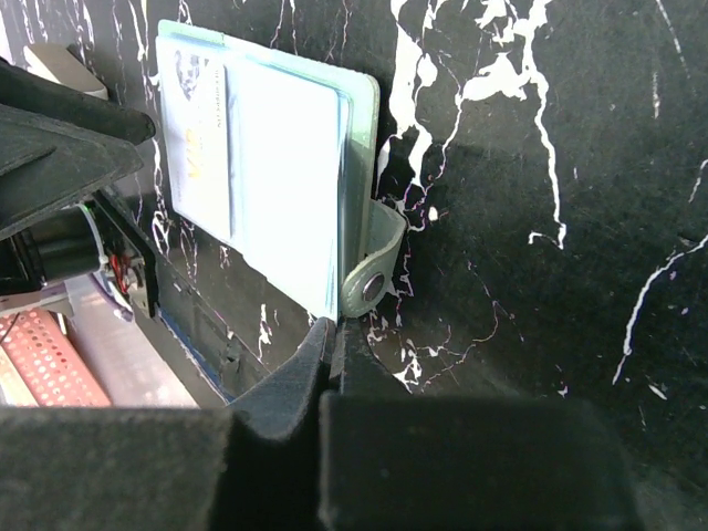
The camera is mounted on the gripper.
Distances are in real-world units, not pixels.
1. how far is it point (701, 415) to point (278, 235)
0.156 m
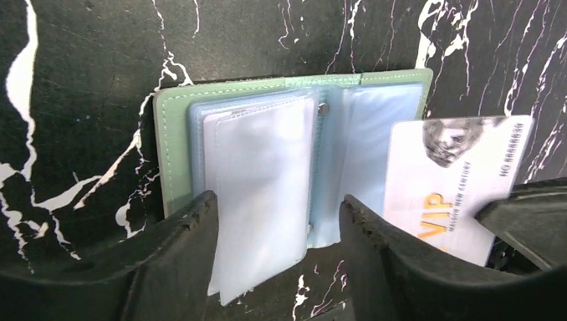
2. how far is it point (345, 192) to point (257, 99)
0.082 m
